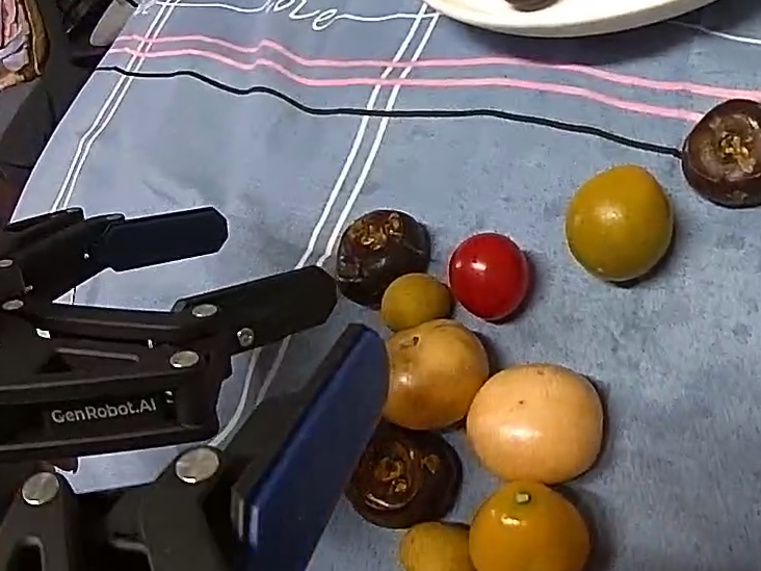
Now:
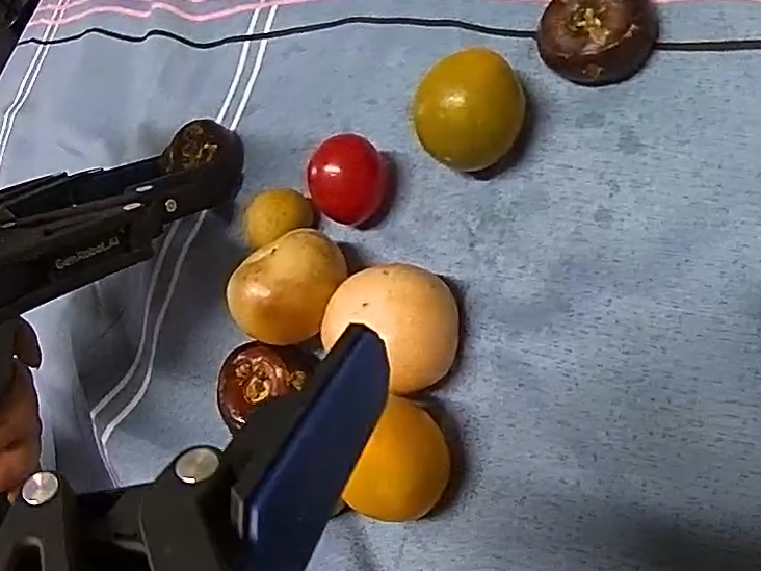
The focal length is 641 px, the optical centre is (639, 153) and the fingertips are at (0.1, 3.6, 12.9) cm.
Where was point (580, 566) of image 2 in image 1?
out of view
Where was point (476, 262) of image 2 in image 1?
[618, 366]
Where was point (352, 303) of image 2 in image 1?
[509, 400]
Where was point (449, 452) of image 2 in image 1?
[588, 540]
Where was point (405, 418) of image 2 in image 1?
[547, 505]
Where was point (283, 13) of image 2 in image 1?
[407, 93]
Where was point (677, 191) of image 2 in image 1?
out of view
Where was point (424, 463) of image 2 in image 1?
[572, 551]
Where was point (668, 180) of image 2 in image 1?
out of view
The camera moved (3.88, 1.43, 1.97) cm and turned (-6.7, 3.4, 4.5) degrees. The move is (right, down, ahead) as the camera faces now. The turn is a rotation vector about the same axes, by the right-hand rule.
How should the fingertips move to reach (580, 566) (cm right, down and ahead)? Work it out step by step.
Match in image 1: out of view, so can't triangulate
Depth ~ 15.4 cm
Right of the camera ~ -1.7 cm
Down from the camera ~ 11.7 cm
Offset = (right, down, depth) - fingertips = (-1.7, 11.7, 15.4) - (0.1, 3.6, 12.9) = (-1.8, 8.1, 2.5) cm
Would the fingertips close on that exact spot? no
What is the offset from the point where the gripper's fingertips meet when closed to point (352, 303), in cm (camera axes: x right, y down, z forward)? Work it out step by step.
Match in image 1: (509, 400)
Lens distortion: too large to triangulate
Depth ~ 17.6 cm
Right of the camera ~ -8.7 cm
Down from the camera ~ 4.5 cm
Offset = (right, down, depth) - fingertips = (-8.7, 4.5, 17.6) - (0.1, 3.6, 12.9) = (-8.8, 0.9, 4.7) cm
Would the fingertips close on that exact spot? no
